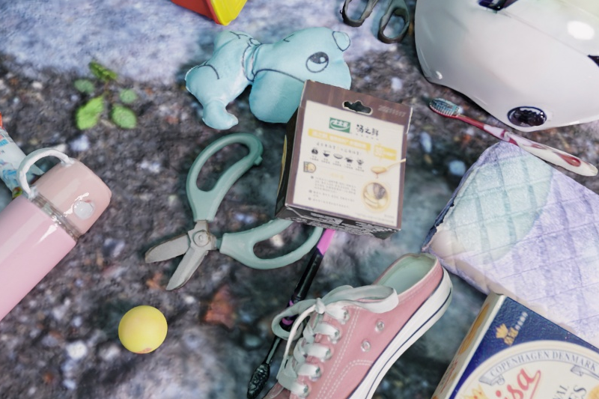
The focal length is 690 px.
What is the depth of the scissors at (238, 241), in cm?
65.4
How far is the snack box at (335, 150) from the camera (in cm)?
65.2
